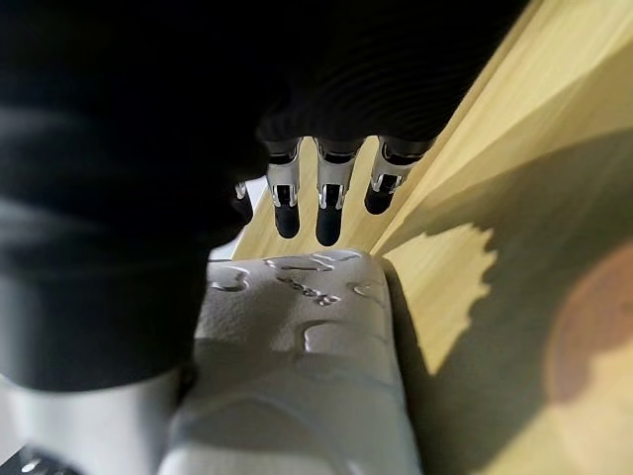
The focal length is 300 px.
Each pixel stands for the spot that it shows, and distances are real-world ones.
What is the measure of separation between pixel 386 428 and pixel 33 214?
0.070 meters

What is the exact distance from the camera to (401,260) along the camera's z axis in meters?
0.150

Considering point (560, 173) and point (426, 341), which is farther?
point (426, 341)

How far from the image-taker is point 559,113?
3.16 inches

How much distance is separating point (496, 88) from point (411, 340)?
4.67 inches

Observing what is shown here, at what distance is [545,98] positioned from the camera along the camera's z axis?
91 millimetres

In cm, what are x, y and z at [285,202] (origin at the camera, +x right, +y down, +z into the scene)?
(-1.1, -2.3, 14.9)

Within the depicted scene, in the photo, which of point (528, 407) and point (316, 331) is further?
point (316, 331)

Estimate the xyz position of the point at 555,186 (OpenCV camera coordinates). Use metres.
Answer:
(0.057, -0.014, 0.069)

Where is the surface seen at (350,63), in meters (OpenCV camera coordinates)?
(0.008, -0.033, 0.054)

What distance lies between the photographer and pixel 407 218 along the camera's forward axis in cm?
17.4

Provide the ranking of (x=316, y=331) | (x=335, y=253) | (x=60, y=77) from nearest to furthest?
(x=60, y=77)
(x=316, y=331)
(x=335, y=253)

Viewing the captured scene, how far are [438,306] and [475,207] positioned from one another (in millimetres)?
37

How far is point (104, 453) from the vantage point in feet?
0.186

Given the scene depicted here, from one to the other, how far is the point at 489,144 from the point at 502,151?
0.052ft

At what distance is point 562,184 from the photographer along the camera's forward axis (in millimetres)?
67

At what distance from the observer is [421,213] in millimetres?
155

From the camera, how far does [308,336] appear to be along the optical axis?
8.3 cm

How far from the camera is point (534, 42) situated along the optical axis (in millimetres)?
117

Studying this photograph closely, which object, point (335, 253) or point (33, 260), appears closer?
point (33, 260)

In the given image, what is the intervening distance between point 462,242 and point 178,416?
0.307 feet

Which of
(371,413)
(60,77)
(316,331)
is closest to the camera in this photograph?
(60,77)
